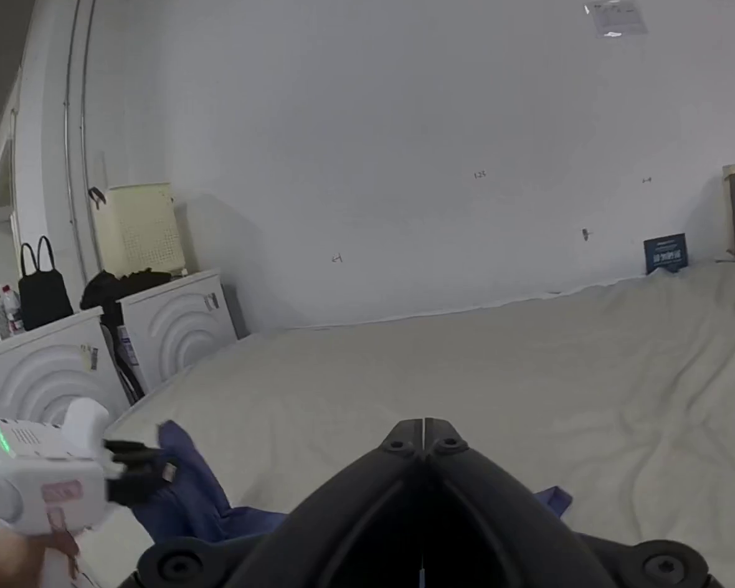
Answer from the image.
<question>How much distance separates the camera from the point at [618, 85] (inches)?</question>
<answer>approximately 35.3 inches</answer>
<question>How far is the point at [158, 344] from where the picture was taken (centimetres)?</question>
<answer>approximately 127.8 centimetres</answer>
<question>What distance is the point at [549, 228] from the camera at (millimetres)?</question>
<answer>approximately 1143 millimetres</answer>
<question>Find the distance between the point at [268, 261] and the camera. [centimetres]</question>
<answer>approximately 166.8 centimetres</answer>
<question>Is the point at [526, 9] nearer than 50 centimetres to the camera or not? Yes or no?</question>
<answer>no</answer>
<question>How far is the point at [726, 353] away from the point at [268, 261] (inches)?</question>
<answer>approximately 67.2 inches</answer>
